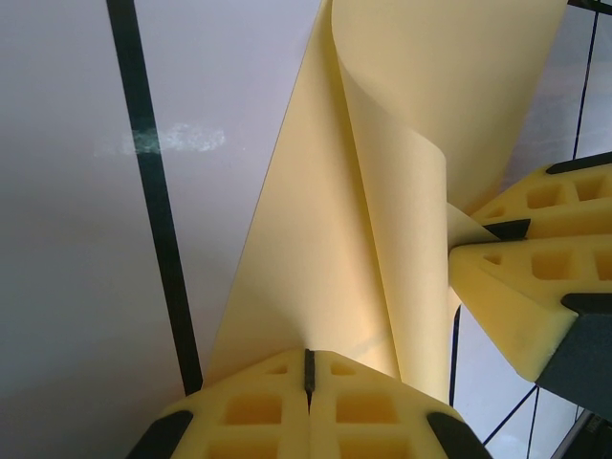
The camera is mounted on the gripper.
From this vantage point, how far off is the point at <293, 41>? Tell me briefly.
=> In camera coordinates, the point at <293, 41> has a depth of 0.075 m.
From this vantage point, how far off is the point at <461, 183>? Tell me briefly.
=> In camera coordinates, the point at <461, 183> has a depth of 0.127 m.
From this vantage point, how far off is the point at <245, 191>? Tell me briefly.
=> In camera coordinates, the point at <245, 191> has a depth of 0.076 m.
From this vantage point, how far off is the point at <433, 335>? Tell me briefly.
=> In camera coordinates, the point at <433, 335> has a depth of 0.104 m.
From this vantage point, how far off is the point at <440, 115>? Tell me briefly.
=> In camera coordinates, the point at <440, 115> has a depth of 0.111 m.
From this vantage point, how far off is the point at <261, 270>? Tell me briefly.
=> In camera coordinates, the point at <261, 270> has a depth of 0.082 m.
